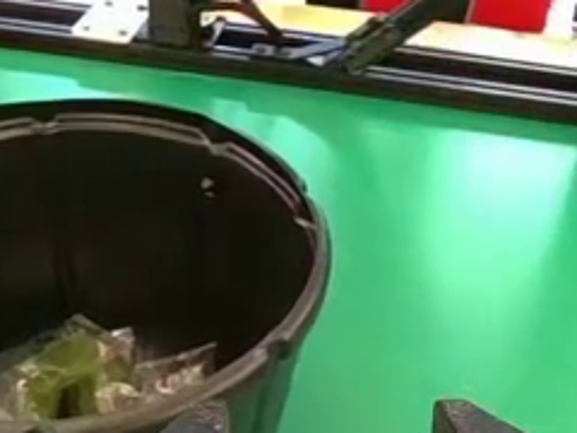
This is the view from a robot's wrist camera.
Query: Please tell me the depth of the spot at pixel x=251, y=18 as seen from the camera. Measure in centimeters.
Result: around 67.3 centimeters
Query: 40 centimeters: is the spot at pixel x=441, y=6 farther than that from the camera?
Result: yes
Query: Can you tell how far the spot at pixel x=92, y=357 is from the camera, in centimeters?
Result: around 34.9 centimeters
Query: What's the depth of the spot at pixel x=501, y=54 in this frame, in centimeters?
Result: around 69.9 centimeters
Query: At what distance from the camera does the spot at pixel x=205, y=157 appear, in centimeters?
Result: around 32.4 centimeters
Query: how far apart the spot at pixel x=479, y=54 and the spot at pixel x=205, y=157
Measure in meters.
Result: around 0.427 meters
